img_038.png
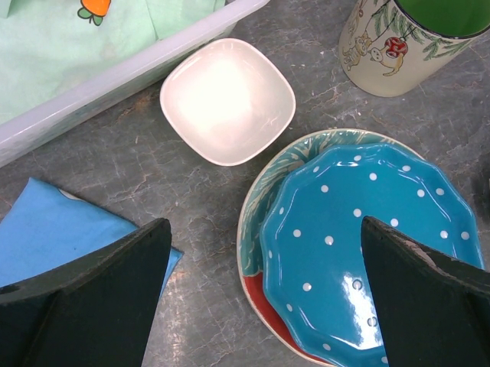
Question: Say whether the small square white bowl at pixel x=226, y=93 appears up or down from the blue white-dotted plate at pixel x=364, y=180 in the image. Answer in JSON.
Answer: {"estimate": "up"}

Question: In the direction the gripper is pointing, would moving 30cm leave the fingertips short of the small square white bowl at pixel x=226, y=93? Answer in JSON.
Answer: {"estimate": false}

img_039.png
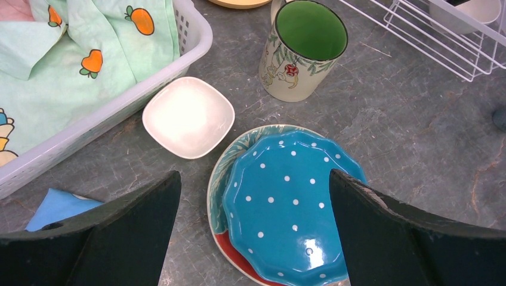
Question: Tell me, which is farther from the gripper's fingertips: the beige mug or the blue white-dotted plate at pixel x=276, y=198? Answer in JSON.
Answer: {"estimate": "beige mug"}

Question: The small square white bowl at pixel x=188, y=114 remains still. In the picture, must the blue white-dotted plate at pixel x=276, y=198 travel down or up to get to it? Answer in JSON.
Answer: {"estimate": "up"}

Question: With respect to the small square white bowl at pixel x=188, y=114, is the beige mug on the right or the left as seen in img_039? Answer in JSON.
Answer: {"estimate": "right"}

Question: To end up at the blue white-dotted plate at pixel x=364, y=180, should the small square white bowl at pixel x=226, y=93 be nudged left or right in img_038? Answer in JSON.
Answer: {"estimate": "right"}

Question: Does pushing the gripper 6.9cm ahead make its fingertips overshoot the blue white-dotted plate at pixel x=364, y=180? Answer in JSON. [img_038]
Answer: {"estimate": false}

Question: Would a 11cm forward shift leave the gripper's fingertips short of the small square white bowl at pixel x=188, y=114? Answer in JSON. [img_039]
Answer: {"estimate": true}

